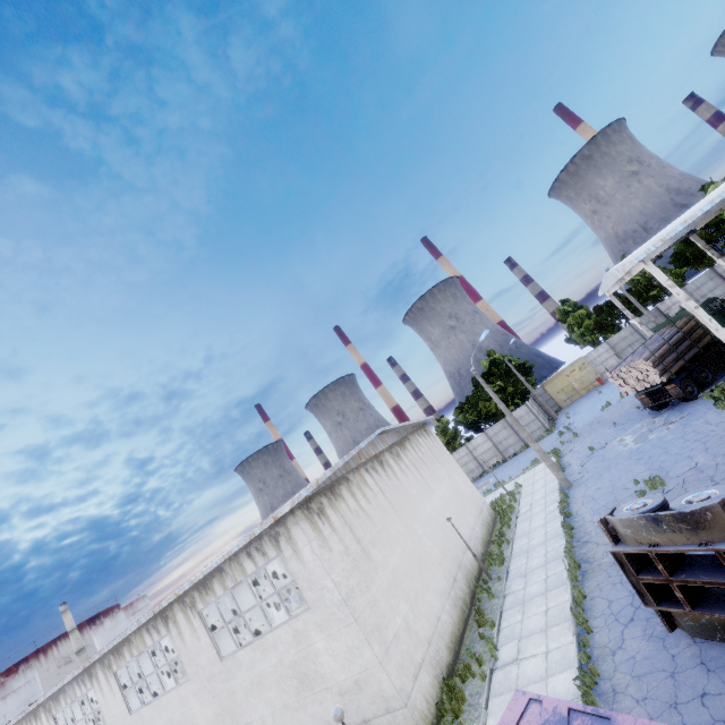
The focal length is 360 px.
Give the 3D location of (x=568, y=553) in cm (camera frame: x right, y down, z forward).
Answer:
(824, 765, 1452)

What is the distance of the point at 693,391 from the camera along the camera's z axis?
20984mm

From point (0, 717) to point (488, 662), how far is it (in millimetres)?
109292

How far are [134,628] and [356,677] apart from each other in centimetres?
1116

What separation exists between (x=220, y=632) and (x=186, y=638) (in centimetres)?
2875

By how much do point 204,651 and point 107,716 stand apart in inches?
371

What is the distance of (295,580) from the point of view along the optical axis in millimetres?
12555

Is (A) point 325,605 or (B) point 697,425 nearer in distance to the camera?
(A) point 325,605

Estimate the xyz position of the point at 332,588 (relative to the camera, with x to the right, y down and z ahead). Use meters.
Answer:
(-0.98, 7.40, 11.88)

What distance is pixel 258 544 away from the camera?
13.2 meters

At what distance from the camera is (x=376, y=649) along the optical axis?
11.4 metres

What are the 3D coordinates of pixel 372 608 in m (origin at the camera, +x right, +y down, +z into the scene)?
(0.33, 8.37, 12.32)

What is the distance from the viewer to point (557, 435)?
34.7 metres

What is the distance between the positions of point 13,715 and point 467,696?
108703 mm

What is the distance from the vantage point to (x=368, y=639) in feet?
37.6

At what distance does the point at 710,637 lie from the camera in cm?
800

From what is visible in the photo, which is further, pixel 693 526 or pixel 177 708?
pixel 177 708

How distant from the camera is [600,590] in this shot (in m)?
11.9

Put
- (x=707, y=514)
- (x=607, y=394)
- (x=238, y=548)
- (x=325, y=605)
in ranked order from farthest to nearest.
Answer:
1. (x=607, y=394)
2. (x=238, y=548)
3. (x=325, y=605)
4. (x=707, y=514)

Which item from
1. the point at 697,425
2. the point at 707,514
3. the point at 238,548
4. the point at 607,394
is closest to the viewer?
the point at 707,514

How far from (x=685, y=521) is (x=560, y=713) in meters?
5.15

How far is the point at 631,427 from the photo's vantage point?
77.4 feet

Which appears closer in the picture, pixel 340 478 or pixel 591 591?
pixel 591 591
